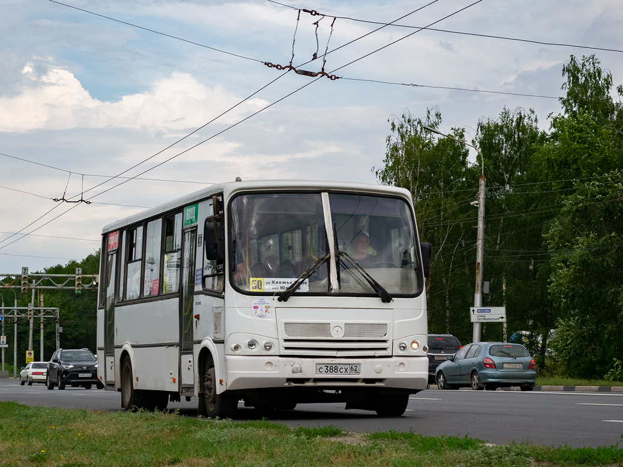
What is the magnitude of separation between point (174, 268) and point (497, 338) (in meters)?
47.3

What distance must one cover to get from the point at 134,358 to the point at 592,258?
27.5 meters

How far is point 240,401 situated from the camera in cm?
2123

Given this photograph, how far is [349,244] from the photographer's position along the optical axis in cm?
1330

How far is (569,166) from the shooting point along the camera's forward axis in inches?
2084

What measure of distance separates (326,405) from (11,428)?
8392mm

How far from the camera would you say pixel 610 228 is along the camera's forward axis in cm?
4272

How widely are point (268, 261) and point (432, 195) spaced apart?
151 ft

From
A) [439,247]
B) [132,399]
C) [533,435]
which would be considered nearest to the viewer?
[533,435]

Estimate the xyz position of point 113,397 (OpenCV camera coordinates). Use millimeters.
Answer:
(-4790, 3977, 25769)

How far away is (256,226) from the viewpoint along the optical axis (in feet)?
43.4

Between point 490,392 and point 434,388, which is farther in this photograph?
point 434,388

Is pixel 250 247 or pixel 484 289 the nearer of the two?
pixel 250 247

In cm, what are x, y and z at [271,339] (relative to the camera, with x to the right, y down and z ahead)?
(-49, 127, 1286)

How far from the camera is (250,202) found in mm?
13350

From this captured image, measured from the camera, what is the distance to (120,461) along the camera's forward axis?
8035mm

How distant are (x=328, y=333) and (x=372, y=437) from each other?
3.57 m

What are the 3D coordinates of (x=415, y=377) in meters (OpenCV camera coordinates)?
(1.31, 1.81, 13.34)

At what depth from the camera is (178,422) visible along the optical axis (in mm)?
11512

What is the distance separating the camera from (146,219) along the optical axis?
16.5m

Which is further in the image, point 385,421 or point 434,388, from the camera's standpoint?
point 434,388

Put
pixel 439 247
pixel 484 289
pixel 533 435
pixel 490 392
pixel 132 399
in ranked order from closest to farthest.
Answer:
1. pixel 533 435
2. pixel 132 399
3. pixel 490 392
4. pixel 484 289
5. pixel 439 247

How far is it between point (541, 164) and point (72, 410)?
4361 centimetres
